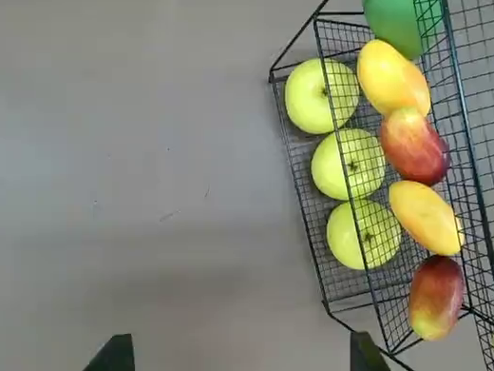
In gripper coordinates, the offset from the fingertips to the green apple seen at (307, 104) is 6.8cm to the right, 15.7cm up and 39.9cm forward.
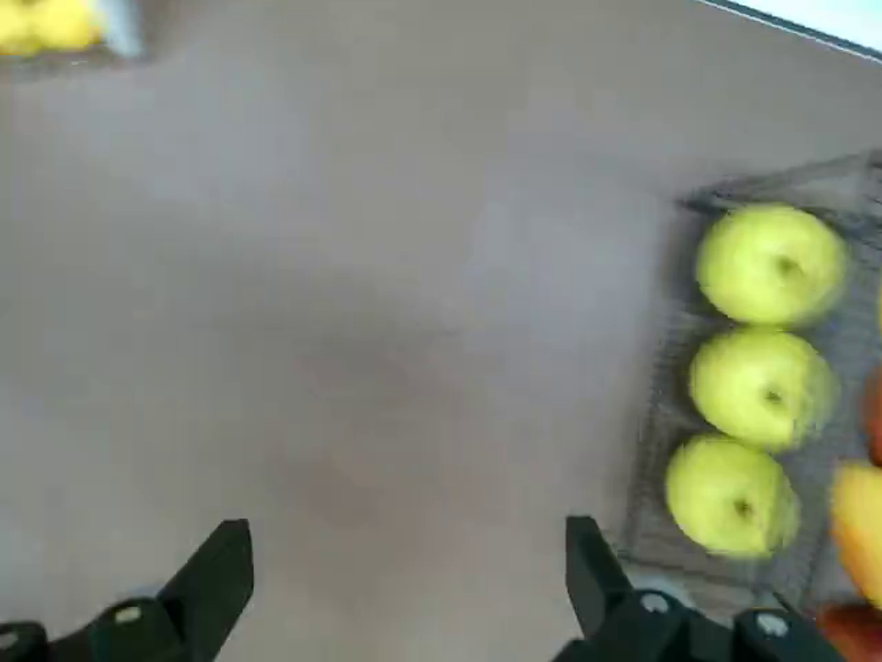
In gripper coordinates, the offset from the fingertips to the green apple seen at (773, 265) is 29.5cm to the right, 7.8cm up and 31.7cm forward.
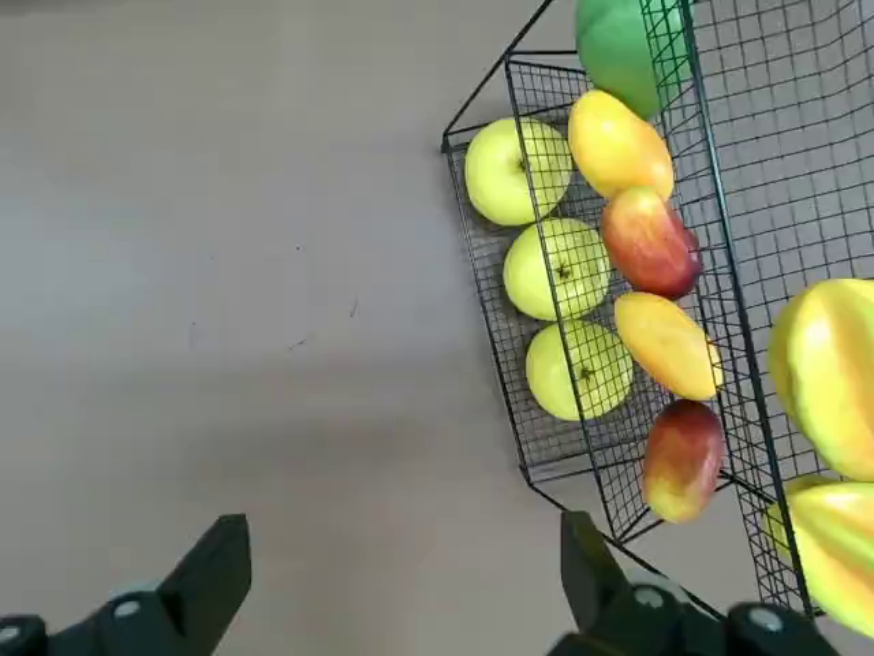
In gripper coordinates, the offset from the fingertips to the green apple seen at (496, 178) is 6.5cm to the right, 16.3cm up and 39.9cm forward.
